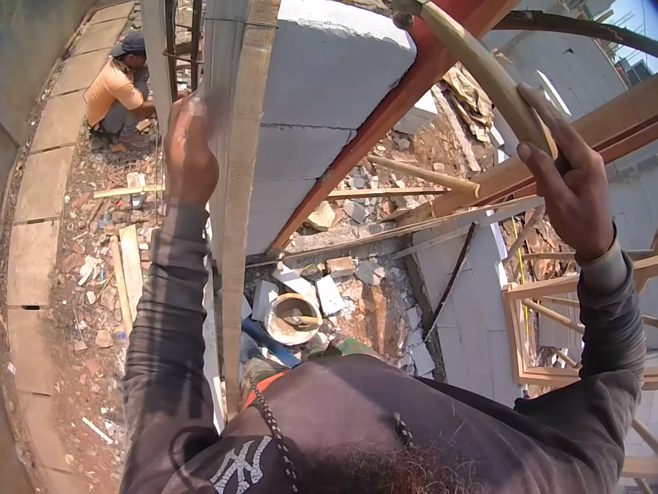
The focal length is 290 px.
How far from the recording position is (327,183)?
64.9 cm

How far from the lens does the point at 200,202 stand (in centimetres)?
31.0

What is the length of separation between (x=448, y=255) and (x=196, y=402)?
1.431 meters

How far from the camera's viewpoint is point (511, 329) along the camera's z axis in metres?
1.147

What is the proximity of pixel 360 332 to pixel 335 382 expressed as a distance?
1.351m

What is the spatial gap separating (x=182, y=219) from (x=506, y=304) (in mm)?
1374

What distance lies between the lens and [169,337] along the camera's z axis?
30.0cm

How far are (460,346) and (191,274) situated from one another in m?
1.612

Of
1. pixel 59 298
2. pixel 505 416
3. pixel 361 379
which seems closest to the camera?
pixel 505 416

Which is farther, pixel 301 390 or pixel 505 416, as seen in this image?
pixel 301 390

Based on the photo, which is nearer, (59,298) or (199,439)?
(199,439)

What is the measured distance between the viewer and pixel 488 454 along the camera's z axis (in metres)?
0.154

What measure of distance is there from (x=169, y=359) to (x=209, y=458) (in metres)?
0.142

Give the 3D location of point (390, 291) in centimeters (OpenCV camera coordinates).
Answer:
(38.5, 27.5, 174.3)

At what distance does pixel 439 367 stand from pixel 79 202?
269.0 cm

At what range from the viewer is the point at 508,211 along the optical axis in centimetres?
122.9

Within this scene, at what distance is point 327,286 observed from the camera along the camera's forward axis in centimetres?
156.8

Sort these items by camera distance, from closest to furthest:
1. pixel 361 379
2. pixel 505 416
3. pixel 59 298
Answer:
pixel 505 416 < pixel 361 379 < pixel 59 298

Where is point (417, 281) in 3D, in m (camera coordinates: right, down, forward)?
(0.573, 0.217, 1.764)

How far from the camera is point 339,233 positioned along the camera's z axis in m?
1.567

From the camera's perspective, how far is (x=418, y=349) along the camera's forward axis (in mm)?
1727

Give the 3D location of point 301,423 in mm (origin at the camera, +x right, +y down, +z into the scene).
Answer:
(-23, 176, 246)

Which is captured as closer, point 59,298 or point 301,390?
point 301,390
